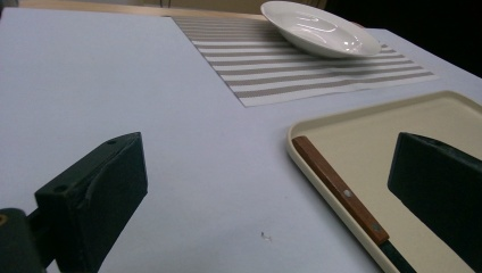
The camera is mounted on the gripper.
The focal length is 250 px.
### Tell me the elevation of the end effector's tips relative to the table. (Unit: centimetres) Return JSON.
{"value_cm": 7.4}

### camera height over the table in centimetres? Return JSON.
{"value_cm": 14.7}

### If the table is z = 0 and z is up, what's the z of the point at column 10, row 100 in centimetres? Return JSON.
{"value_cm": 0.0}

